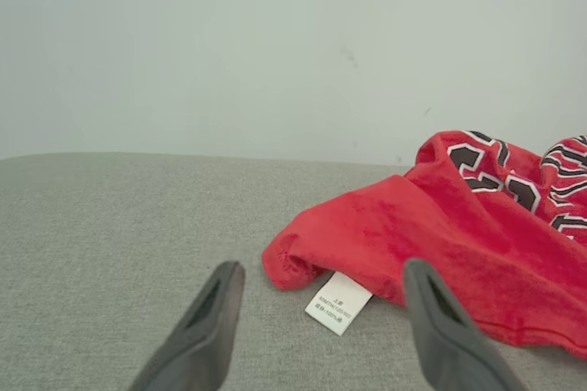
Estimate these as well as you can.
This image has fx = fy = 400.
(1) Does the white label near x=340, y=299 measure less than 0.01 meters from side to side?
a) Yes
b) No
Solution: b
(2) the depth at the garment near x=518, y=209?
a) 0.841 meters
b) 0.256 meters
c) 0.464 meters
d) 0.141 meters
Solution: b
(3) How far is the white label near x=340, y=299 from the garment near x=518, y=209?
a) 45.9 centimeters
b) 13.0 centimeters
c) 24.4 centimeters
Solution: b
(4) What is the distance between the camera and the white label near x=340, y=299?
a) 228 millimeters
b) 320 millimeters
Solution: a
